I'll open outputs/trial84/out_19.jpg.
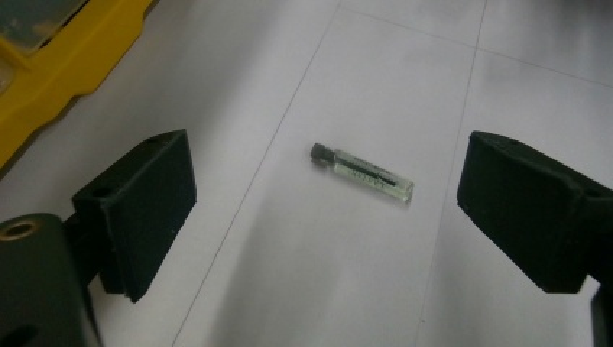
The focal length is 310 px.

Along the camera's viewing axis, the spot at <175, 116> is 0.17 m out.
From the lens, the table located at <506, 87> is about 0.19 m away.
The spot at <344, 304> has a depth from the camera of 0.13 m.
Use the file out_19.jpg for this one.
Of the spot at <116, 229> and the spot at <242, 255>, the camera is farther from the spot at <242, 255>.
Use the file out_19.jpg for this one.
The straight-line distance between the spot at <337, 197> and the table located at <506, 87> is 0.13 m.
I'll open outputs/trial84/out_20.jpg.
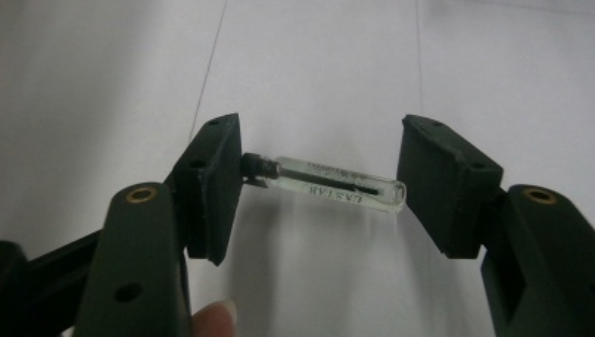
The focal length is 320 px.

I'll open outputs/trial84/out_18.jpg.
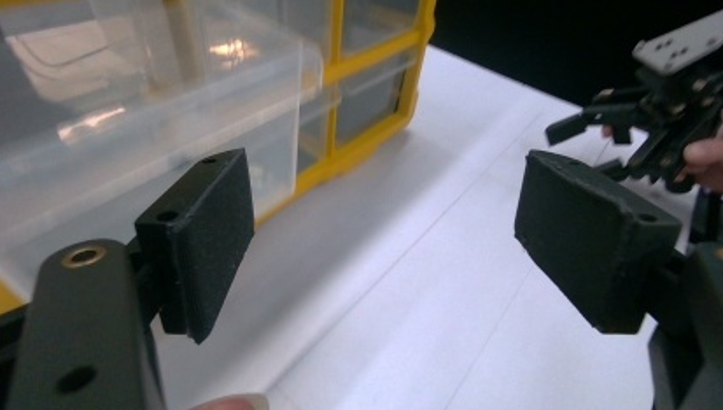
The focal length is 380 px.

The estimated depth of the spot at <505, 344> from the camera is 0.28 m.
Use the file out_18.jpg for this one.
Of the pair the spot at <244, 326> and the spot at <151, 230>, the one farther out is the spot at <244, 326>.
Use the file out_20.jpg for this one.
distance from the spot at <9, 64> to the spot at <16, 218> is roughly 0.07 m
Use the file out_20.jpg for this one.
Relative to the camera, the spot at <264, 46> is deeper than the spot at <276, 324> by 0.04 m.
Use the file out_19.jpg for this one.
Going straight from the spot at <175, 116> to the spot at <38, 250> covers 0.12 m.
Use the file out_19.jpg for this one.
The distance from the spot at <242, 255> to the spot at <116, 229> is 0.08 m.
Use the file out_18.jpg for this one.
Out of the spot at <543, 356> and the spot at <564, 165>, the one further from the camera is the spot at <543, 356>.
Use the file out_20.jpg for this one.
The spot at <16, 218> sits 0.11 m from the camera.
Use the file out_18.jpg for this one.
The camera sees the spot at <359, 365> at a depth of 0.26 m.
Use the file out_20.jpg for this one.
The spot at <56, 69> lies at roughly 0.13 m from the camera.
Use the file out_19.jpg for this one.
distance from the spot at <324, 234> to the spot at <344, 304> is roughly 0.03 m
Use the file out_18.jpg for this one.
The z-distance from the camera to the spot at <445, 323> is 0.29 m.
